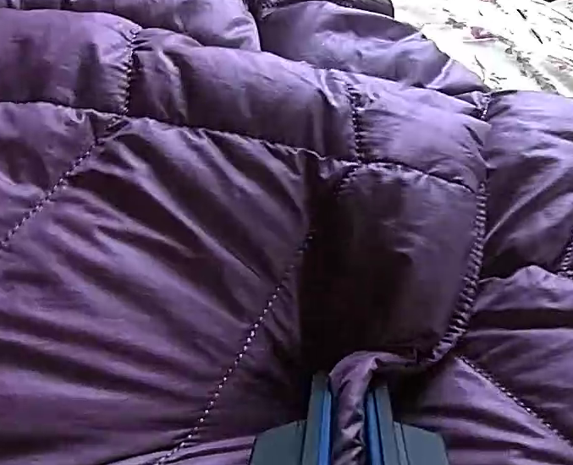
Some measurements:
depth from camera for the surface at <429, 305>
Close to 0.11 metres.
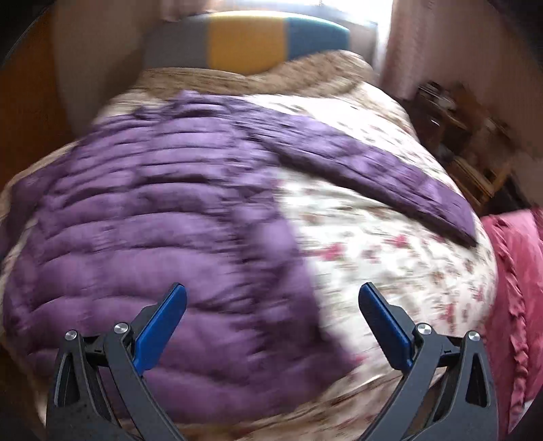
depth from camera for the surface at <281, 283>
Close to 0.16 metres.
